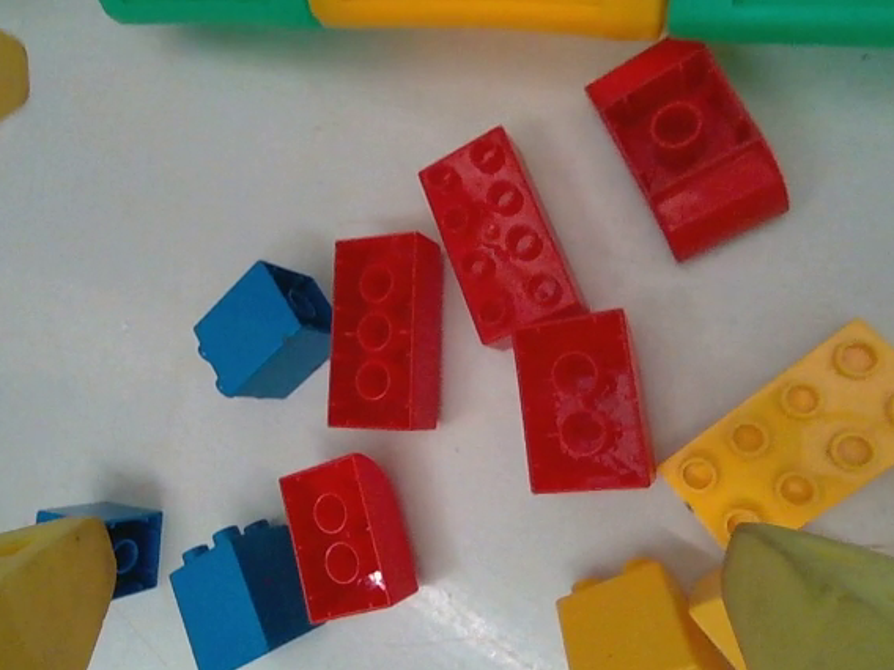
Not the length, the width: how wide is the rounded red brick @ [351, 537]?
About 3.7 cm.
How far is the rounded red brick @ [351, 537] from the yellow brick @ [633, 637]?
About 8.7 cm.
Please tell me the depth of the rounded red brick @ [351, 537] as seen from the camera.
About 19.8 cm.
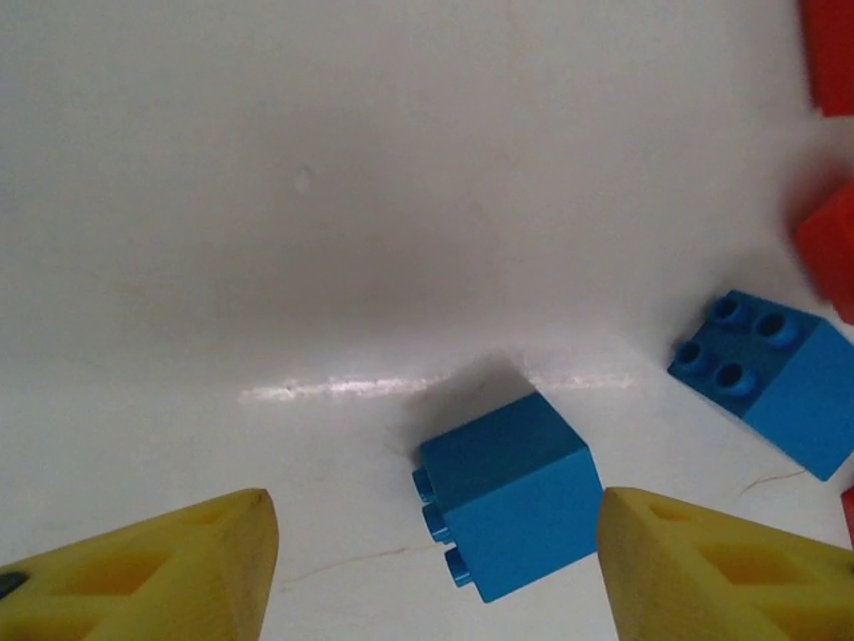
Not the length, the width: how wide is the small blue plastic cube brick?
About 3.8 cm.
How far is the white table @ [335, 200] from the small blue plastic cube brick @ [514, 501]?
About 8.4 cm.
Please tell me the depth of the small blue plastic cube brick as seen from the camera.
About 12.4 cm.
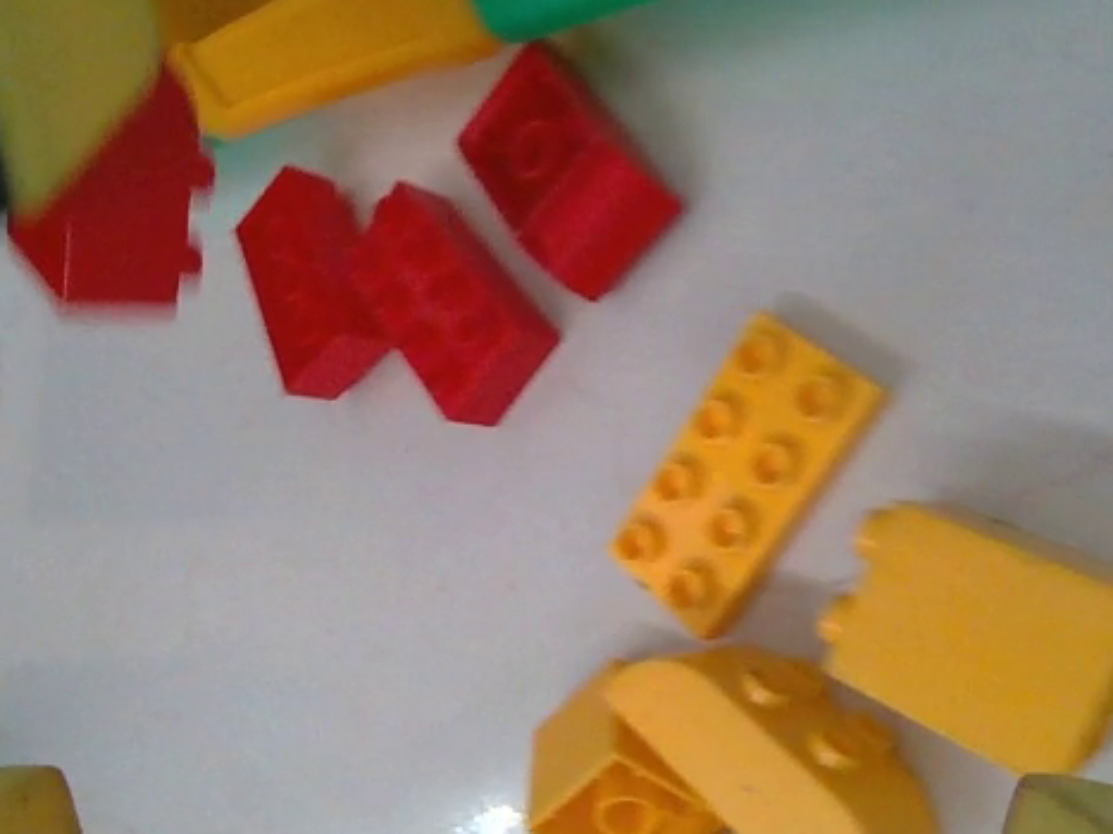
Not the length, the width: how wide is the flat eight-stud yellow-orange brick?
About 3.1 cm.
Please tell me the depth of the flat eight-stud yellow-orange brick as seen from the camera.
About 18.9 cm.
